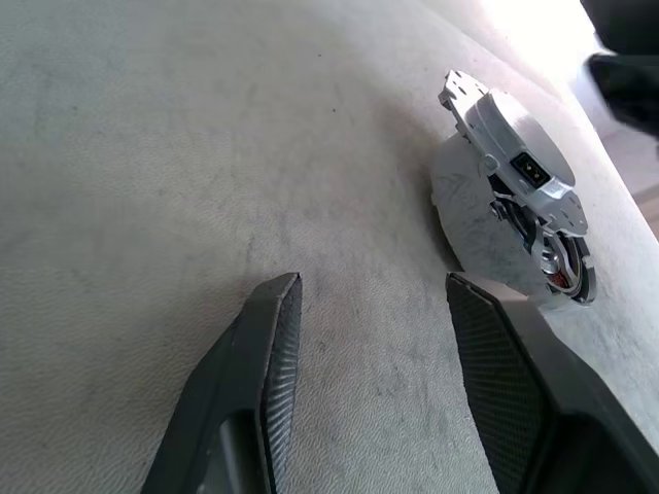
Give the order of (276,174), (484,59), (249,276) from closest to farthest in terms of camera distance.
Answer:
(249,276)
(276,174)
(484,59)

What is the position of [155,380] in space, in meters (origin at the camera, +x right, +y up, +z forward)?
(-0.036, -0.027, 0.081)

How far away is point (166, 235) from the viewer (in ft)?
0.316

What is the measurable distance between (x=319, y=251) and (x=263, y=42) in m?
0.090

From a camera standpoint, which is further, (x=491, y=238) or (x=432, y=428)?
(x=491, y=238)

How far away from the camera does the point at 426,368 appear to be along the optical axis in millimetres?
132

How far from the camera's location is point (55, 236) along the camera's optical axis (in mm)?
81

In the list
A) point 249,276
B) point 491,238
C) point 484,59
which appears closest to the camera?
point 249,276

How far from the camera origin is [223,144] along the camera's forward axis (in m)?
0.120

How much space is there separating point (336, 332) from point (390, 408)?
27 millimetres

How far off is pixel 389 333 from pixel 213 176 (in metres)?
0.071

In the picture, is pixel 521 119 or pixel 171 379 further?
pixel 521 119

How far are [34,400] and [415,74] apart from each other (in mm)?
235

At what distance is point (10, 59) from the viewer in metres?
0.092

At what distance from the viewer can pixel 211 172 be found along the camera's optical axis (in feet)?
0.371

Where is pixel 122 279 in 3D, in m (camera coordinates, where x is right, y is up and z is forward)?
(-0.045, -0.006, 0.086)

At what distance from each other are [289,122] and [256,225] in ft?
0.158

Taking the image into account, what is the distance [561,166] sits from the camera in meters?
0.172

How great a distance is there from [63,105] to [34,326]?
5.4 centimetres

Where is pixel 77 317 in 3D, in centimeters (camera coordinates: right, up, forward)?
(-5.0, -1.3, 7.8)

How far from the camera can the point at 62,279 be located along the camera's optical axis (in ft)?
0.259

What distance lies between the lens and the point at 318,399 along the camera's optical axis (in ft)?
0.331

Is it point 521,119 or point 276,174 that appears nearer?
point 276,174
